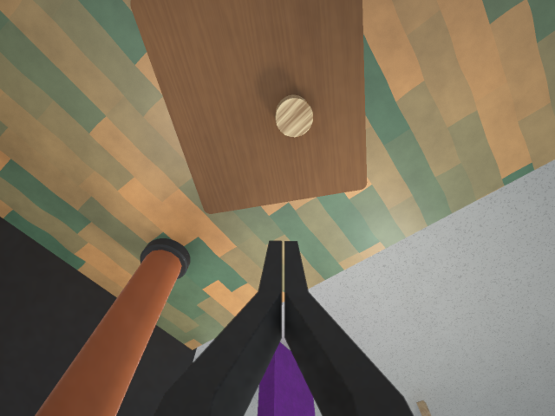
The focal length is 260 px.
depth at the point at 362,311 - 170.1 cm
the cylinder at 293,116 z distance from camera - 35.8 cm
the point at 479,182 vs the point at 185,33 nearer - The point at 185,33
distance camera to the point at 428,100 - 38.6 cm
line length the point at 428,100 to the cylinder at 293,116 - 20.4 cm
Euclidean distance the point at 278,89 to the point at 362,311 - 165.7 cm
